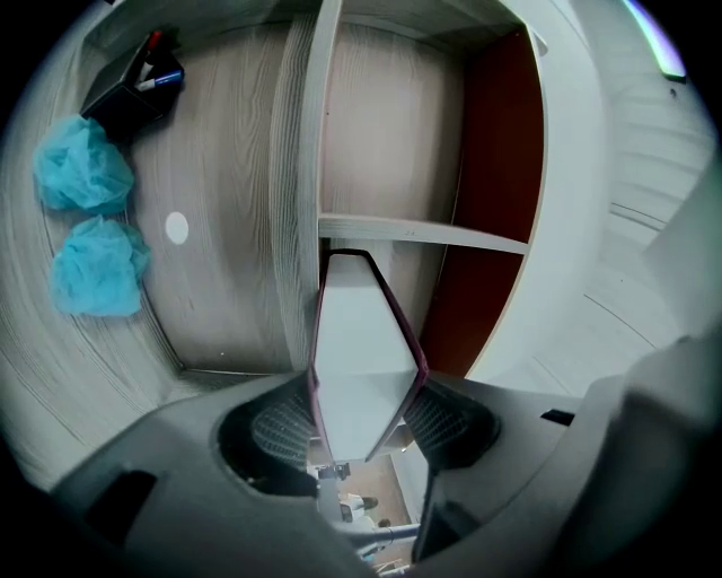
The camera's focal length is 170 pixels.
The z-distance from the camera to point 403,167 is 20 centimetres.
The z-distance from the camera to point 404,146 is 19 centimetres.
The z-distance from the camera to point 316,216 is 8 centimetres.
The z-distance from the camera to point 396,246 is 25 centimetres.
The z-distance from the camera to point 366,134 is 17 centimetres.
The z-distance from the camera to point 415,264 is 27 centimetres.
